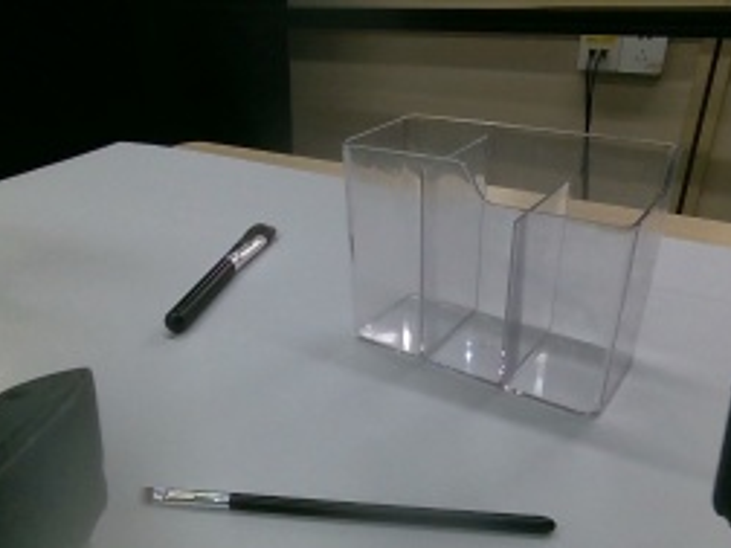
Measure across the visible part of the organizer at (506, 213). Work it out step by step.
True size ≈ 11.6 cm
Edge pixels: (481, 379), (512, 126)
Apparent size = sqrt((512 - 481)^2 + (379 - 126)^2) = 255 px
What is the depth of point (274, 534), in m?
0.219
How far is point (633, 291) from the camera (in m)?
0.242
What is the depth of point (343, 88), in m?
1.682
